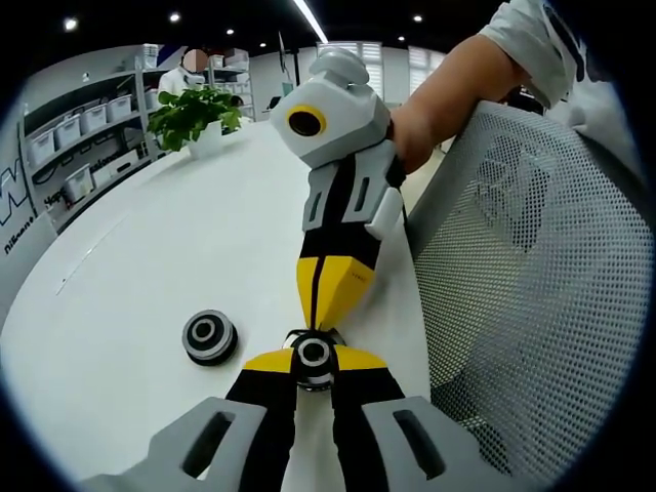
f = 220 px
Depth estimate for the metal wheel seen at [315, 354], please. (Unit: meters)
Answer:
I'd estimate 0.125 m.
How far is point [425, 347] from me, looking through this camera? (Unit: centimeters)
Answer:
Maybe 13.7 cm.
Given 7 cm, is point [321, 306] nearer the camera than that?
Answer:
No
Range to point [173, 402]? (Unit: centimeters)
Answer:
I'd say 10.0 cm.
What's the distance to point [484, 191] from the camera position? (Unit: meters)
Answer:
The camera is 0.162 m from point [484, 191].
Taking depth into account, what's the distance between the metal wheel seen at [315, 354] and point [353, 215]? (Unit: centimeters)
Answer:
I'd say 9.0 cm.
